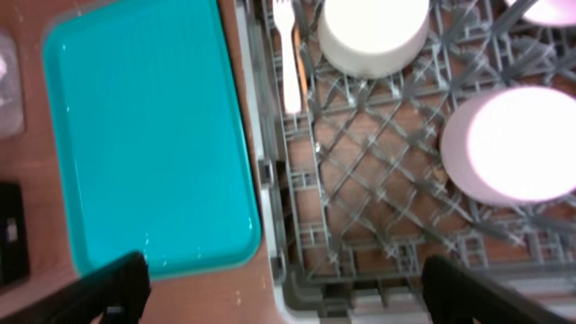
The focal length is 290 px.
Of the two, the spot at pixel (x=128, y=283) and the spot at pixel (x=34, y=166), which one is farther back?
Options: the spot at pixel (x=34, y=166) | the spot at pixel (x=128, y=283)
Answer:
the spot at pixel (x=34, y=166)
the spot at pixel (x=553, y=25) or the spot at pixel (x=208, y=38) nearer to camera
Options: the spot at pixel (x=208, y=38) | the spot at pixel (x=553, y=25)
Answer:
the spot at pixel (x=553, y=25)
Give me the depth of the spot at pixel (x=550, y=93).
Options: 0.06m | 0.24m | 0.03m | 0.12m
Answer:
0.24m
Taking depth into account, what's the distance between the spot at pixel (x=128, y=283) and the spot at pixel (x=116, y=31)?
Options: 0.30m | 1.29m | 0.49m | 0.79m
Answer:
0.49m
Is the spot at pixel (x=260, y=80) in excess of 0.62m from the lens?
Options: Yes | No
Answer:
No
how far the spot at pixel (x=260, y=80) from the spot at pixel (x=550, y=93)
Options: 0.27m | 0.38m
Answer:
0.27m
